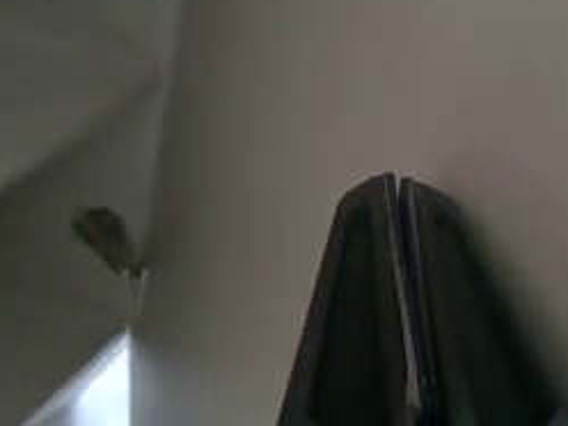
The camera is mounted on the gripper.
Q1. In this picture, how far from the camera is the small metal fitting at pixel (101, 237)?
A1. 58.1 cm.

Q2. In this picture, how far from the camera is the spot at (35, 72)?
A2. 45.6 cm.

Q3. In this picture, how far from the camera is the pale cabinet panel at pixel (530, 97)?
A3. 10.6 cm.

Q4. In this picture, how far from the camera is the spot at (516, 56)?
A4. 11.0 cm.

